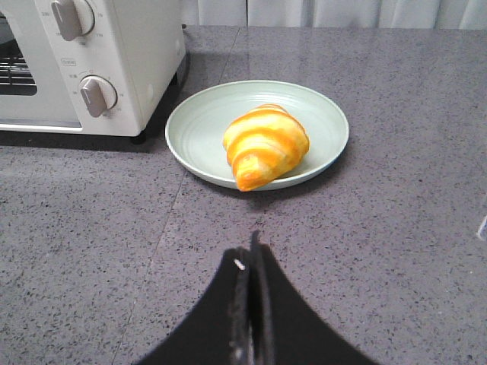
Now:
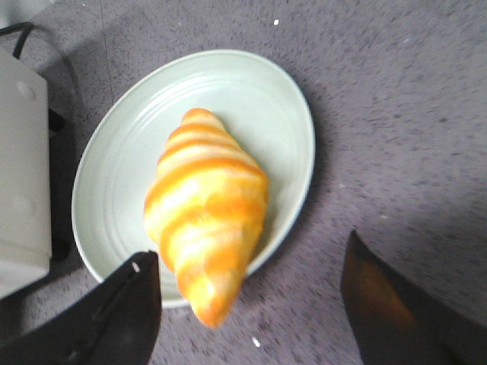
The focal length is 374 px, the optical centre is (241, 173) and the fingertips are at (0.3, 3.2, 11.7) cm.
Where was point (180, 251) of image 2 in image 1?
[248, 144]
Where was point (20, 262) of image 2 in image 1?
[135, 115]
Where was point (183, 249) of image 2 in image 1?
[251, 143]
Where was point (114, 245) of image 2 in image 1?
[183, 150]
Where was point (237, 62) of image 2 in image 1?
[315, 100]
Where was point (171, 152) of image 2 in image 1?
[261, 107]
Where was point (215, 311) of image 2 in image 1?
[251, 179]
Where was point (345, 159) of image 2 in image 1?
[354, 173]
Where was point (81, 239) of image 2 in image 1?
[168, 133]
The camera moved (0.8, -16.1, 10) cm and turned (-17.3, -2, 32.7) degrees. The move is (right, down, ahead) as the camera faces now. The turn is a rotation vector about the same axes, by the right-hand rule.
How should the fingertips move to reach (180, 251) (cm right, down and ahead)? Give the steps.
Same point in image 1: (248, 144)
Lens distortion: small
Without the rotation = (248, 144) rotated by (17.3, 2, -32.7) degrees = (210, 27)
Disparity in y = 27 - 251 = -224 px
Pixels from centre = 27 - 173 = -146 px
Depth = (focal length * move down - pixels from centre * move ahead) / disparity = (374 * (-16.1) - (-146) * 10) / (-224) = (-6021.4 - (-1460)) / (-224) = -4561.4 / (-224) = 20.4 cm
Right of the camera = (x - centre x) * depth / focal length = (180 - 241) * 20.4 / 374 = -3.3 cm
Down from the camera = (y - centre y) * depth / focal length = (251 - 173) * 20.4 / 374 = 4.3 cm
From the fingertips = (right, down, depth) - fingertips = (-3.3, 4.3, 20.4) - (0.3, 3.2, 11.7) = (-3.6, 1.1, 8.7) cm
Would closing now pinch that exact spot? no
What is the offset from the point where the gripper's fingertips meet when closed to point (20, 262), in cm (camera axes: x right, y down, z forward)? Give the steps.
Same point in image 1: (135, 115)
Lens distortion: small
Without the rotation = (135, 115) rotated by (17.3, 2, -32.7) degrees = (94, 68)
Disparity in y = 68 - 262 = -194 px
Pixels from centre = 68 - 173 = -105 px
Depth = (focal length * move down - pixels from centre * move ahead) / disparity = (374 * (-16.1) - (-105) * 10) / (-194) = (-6021.4 - (-1050)) / (-194) = -4971.4 / (-194) = 25.6 cm
Right of the camera ~ -15.0 cm
Down from the camera ~ 6.0 cm
From the fingertips = (right, down, depth) - fingertips = (-15.0, 6.0, 25.6) - (0.3, 3.2, 11.7) = (-15.3, 2.8, 13.9) cm
Would closing now pinch that exact spot? no
